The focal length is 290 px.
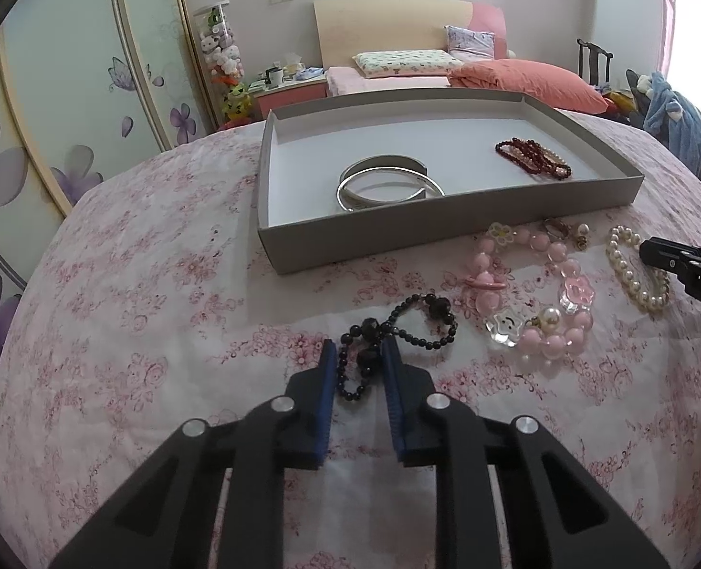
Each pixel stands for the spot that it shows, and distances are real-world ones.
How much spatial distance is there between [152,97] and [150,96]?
0.047 meters

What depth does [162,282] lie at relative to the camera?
0.561ft

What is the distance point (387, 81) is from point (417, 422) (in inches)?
68.10

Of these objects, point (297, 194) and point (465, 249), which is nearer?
point (465, 249)

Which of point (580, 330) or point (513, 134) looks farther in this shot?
point (513, 134)

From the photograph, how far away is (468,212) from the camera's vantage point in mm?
149

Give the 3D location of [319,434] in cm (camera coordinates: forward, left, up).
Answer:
(6.7, 0.8, -3.8)

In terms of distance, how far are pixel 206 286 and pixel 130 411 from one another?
9.0 cm

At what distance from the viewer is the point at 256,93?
1.501 m

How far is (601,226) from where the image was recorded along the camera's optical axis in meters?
0.162

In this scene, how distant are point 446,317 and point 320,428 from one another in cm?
8.6

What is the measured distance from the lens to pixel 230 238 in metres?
0.189

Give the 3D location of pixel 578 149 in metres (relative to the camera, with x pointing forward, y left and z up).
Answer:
(0.222, -0.249, 0.147)

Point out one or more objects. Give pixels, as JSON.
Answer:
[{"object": "black beaded bracelet", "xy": [400, 331]}]

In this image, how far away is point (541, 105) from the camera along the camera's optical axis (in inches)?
10.03

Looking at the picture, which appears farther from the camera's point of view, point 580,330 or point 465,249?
point 465,249

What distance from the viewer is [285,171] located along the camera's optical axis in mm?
231

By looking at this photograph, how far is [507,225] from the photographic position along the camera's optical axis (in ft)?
0.543
